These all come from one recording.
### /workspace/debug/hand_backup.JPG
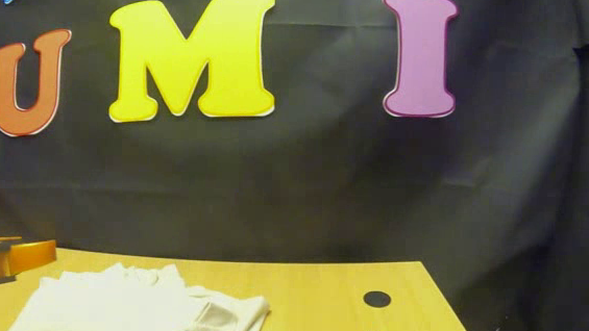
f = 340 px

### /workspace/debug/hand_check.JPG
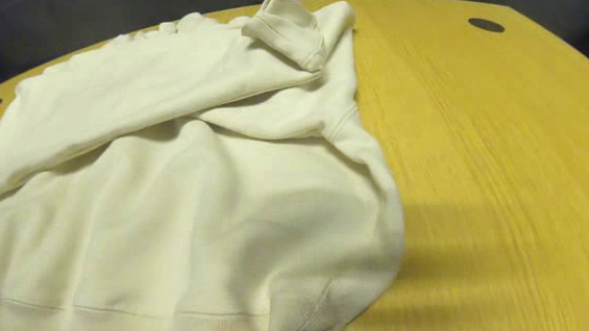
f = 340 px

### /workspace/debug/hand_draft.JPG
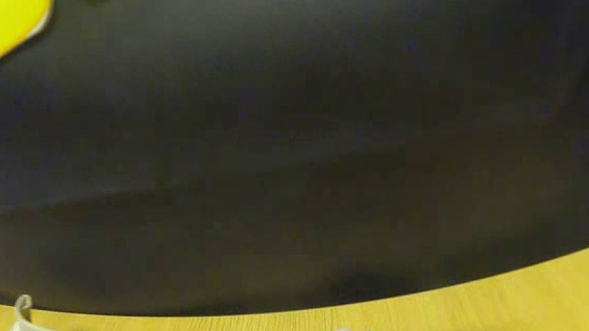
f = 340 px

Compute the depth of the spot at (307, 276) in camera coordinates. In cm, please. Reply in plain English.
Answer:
It's about 29.3 cm away.
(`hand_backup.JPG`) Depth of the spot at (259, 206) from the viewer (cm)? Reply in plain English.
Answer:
Close to 68.5 cm.
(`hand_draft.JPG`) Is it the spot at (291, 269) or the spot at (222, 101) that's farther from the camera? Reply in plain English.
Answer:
The more distant is the spot at (291, 269).
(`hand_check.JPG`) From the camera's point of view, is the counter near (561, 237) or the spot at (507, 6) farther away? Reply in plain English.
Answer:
The spot at (507, 6), by depth.
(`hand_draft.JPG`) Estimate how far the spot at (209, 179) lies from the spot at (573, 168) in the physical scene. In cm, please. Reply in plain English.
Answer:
Straight line: 32.6 cm.
